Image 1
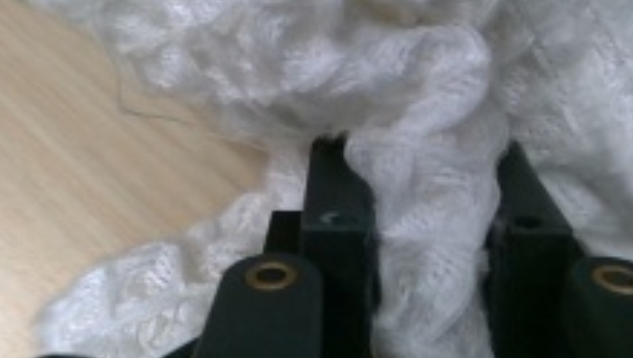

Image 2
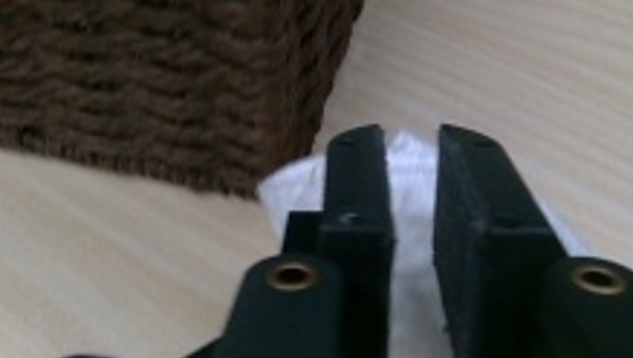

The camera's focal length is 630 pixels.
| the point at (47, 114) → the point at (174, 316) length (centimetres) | 7.0 |
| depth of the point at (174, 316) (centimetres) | 18.2 |
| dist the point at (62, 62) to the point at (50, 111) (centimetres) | 2.6 |
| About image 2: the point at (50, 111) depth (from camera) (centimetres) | 18.6 |
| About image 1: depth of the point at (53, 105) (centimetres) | 14.5 |
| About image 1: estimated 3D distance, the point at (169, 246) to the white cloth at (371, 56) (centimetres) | 4.8 |
